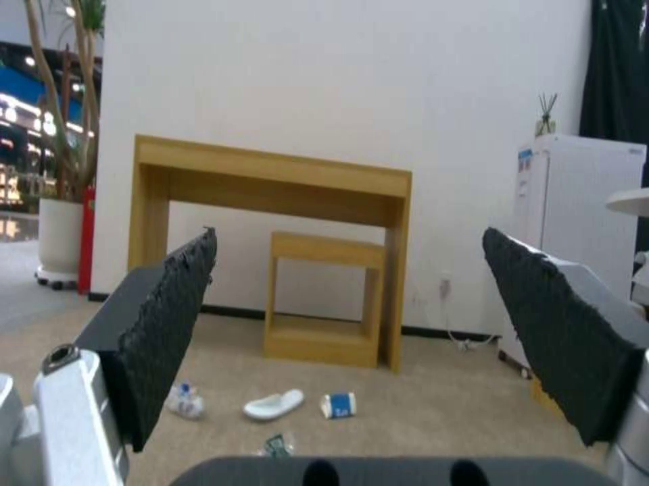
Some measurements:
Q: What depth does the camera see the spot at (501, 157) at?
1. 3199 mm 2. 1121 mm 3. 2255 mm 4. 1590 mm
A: 3
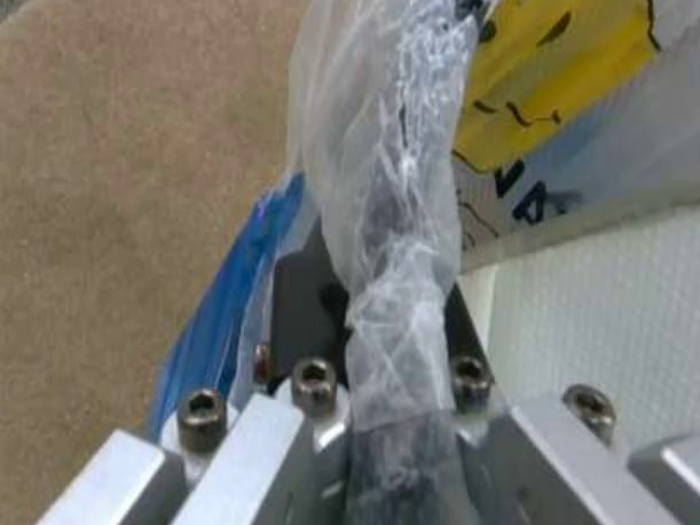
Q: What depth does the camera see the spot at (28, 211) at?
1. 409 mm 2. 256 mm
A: 1
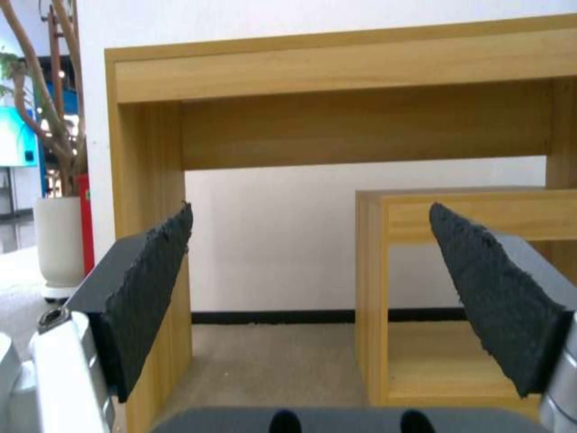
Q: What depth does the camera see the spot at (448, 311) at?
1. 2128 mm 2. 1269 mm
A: 2
